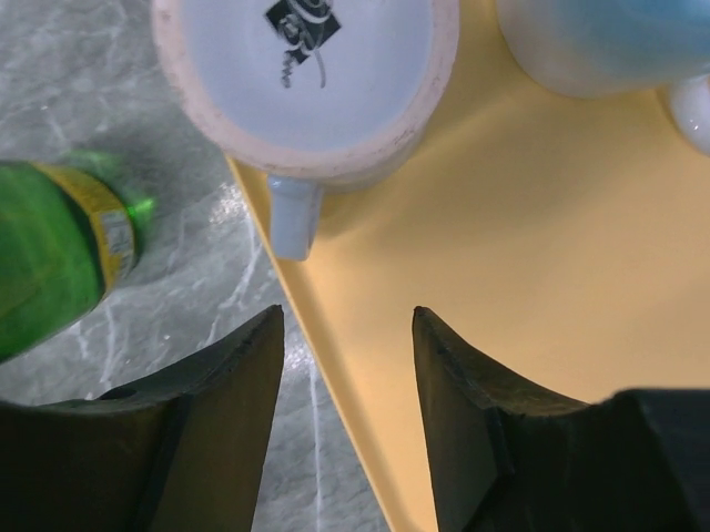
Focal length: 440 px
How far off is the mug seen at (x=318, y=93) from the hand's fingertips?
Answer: approximately 0.075m
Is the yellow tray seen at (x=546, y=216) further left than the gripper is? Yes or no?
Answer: no
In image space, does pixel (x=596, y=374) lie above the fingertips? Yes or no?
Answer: no
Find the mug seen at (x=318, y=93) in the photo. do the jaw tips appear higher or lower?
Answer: lower
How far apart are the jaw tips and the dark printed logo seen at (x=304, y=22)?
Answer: approximately 0.089m
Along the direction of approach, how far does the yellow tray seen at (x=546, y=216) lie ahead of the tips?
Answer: approximately 0.064m
